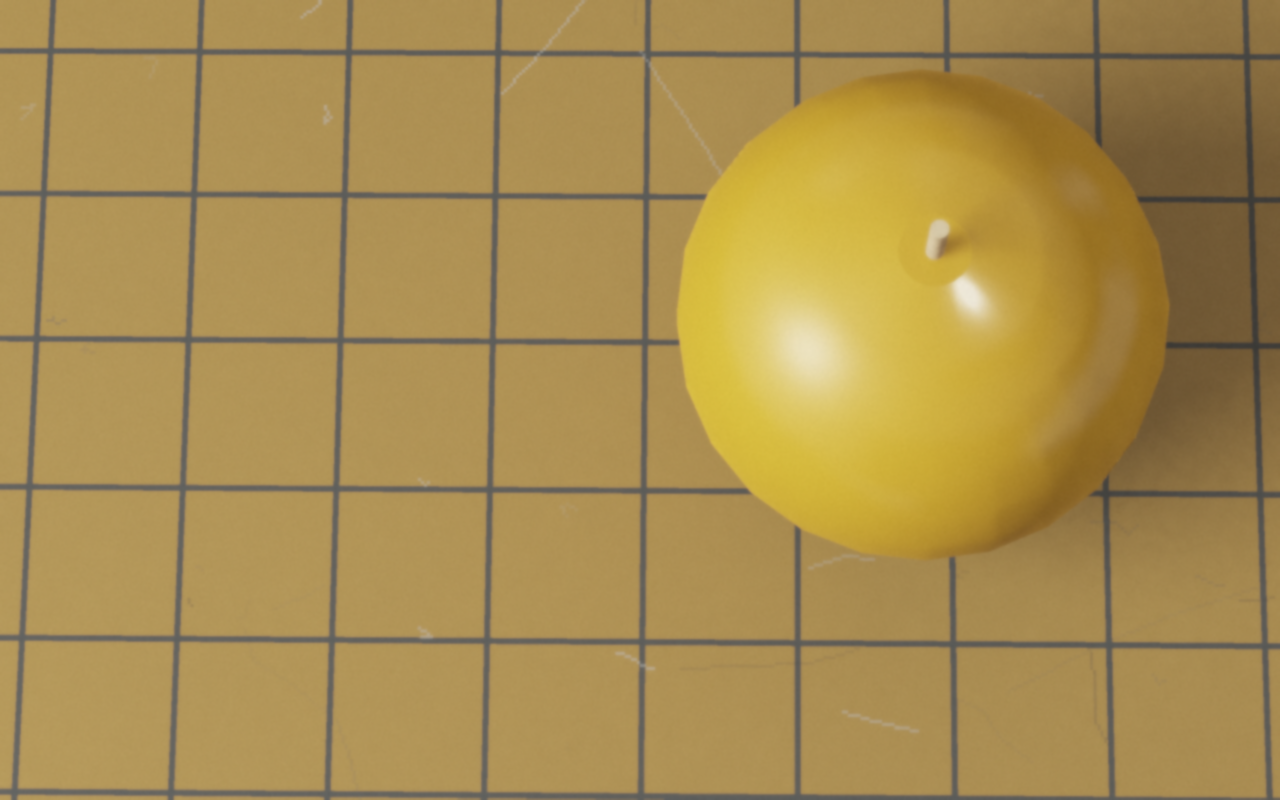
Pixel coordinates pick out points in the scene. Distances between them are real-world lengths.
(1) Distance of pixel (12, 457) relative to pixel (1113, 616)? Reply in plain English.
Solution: ~0.166 m
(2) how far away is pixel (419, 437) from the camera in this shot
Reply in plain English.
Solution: Looks like 0.598 m.
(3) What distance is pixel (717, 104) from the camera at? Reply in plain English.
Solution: About 0.611 m from the camera.
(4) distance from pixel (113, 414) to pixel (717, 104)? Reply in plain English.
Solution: Around 0.103 m, point to point.
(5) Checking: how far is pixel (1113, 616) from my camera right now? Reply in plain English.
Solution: That's 0.590 m.
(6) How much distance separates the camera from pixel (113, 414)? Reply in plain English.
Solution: That's 0.600 m.
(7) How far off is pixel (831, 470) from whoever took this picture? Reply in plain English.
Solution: Approximately 0.546 m.
